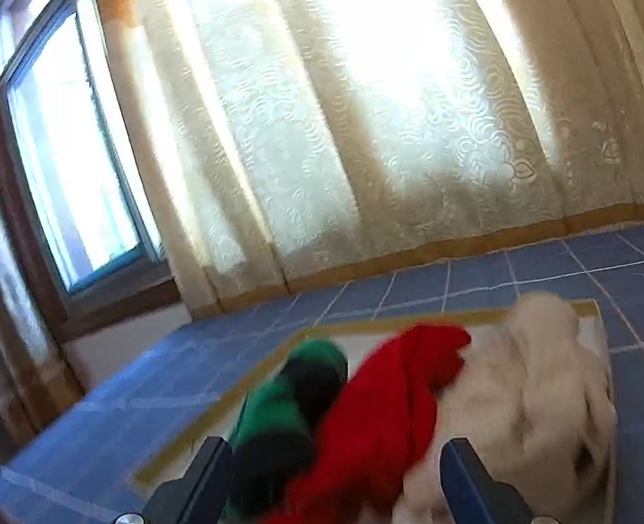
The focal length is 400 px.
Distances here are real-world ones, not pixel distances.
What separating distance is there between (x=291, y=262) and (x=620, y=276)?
528 millimetres

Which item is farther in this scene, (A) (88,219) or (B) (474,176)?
(A) (88,219)

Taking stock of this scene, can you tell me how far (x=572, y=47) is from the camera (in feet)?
1.36

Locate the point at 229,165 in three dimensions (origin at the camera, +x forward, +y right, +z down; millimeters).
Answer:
(689, -162, -174)

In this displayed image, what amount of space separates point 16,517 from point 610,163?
2.830ft

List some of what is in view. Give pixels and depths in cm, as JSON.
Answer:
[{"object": "crumpled red garment", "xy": [383, 432], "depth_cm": 18.7}, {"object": "green-and-black folded underwear", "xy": [288, 412], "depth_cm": 19.9}]

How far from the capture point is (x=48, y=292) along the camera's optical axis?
123.0 centimetres

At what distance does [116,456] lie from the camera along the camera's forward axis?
0.35m

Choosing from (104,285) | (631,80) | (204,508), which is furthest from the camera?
(104,285)

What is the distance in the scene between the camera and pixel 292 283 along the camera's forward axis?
2.418ft

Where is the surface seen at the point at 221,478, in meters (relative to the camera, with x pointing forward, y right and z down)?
(0.091, -0.027, 0.054)

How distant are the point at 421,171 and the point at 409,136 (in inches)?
2.21

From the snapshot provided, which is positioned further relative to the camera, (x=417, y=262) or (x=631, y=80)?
(x=417, y=262)

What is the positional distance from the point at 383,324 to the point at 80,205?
1.12 metres

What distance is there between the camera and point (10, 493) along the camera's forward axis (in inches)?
12.94

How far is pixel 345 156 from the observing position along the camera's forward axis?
2.007 feet

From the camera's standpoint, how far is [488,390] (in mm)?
190

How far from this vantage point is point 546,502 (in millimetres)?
124
